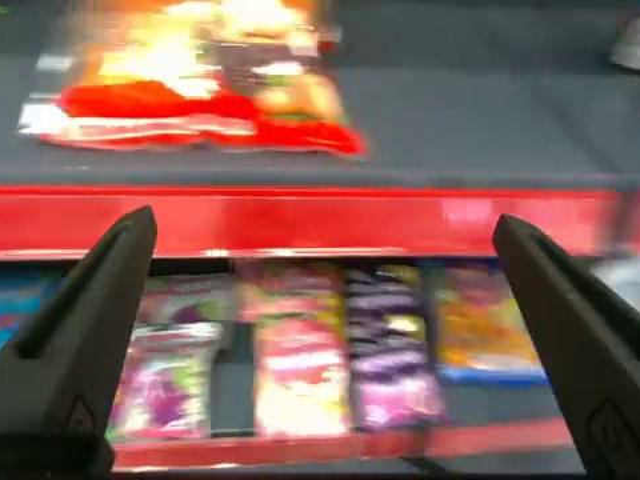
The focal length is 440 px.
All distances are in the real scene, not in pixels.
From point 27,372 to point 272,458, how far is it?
55.6 cm

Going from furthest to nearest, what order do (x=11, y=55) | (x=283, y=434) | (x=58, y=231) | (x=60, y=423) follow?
(x=283, y=434) → (x=11, y=55) → (x=58, y=231) → (x=60, y=423)

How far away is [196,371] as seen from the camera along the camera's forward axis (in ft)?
1.838

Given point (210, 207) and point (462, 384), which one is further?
point (462, 384)

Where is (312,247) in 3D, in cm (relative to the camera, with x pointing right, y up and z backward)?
(-0.5, -0.5, -25.5)

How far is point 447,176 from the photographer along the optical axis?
0.854 ft

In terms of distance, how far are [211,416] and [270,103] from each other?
0.446 meters

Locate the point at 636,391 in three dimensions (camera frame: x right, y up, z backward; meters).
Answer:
(0.055, -0.026, -0.079)

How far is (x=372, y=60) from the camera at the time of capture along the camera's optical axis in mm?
361

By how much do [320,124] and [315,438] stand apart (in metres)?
0.439

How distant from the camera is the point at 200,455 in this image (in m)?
0.540

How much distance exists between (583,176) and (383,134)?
12.3 cm

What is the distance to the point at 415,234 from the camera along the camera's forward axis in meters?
0.260

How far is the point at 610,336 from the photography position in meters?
0.090

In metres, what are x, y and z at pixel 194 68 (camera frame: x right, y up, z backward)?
(-0.068, 0.092, -0.234)

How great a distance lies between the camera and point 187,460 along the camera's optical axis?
538mm

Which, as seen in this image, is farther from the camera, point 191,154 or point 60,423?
point 191,154

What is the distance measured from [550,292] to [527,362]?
0.596 metres

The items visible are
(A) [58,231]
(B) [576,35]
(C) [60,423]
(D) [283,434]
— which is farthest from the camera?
(D) [283,434]

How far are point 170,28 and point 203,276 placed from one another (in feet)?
1.598

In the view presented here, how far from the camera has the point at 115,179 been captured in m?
0.231

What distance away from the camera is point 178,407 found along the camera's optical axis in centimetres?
53.7
